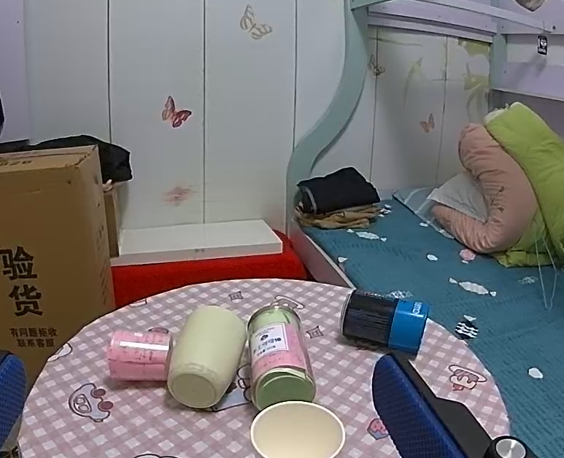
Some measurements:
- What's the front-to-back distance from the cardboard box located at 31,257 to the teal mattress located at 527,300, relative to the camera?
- 0.18 m
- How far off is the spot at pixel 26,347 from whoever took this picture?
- 1.21 m
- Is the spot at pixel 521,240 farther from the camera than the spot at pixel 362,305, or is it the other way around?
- the spot at pixel 521,240
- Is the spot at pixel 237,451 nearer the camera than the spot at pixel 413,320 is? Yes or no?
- yes
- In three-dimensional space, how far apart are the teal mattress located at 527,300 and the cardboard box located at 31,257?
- 1.54 m
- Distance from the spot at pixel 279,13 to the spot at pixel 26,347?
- 1.66 m
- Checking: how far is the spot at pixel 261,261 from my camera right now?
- 1.75 m
